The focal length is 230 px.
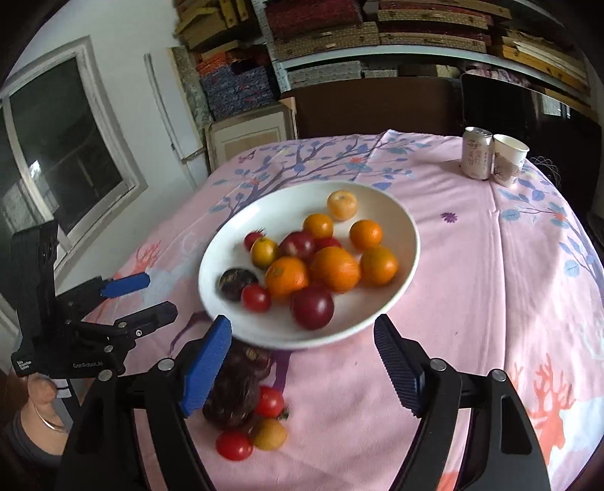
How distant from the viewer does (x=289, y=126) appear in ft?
3.586

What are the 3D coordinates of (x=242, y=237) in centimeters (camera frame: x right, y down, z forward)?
(-8.8, -2.9, 32.3)

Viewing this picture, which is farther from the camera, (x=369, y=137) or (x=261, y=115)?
(x=261, y=115)

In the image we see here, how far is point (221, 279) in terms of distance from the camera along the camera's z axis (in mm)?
252

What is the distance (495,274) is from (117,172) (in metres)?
1.578

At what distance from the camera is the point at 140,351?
232 millimetres

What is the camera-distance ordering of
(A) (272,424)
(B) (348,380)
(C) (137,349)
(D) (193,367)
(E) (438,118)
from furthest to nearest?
(E) (438,118) > (C) (137,349) > (B) (348,380) > (A) (272,424) > (D) (193,367)

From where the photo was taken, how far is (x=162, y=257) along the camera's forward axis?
1.192 ft

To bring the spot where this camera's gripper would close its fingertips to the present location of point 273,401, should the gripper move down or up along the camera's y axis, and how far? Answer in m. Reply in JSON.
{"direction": "down", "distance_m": 0.072}

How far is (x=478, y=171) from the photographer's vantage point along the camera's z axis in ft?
1.018

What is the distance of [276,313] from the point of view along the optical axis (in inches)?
8.92

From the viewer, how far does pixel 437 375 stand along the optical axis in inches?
2.50

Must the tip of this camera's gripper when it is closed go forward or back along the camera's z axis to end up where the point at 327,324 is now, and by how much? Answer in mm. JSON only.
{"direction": "forward", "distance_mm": 72}

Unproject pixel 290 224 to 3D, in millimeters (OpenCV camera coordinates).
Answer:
(-20, -48, 330)

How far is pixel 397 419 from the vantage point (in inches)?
5.34

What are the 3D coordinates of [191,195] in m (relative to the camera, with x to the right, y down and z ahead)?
(-0.286, -0.158, 0.527)

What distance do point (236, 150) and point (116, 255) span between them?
3.071 feet

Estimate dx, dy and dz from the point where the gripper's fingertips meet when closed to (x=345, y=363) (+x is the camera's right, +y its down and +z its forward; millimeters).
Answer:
(35, 53, 52)

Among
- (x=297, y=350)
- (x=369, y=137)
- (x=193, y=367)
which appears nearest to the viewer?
(x=193, y=367)

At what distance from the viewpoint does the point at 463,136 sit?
0.307 meters

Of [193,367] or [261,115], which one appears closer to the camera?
[193,367]

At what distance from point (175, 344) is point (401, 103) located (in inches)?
47.32

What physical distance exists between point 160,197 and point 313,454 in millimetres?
1455

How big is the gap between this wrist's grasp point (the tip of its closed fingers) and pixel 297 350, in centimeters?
8.5

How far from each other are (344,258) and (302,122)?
1.153m

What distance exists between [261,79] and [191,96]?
1.648 feet

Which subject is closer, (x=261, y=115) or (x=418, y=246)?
(x=418, y=246)
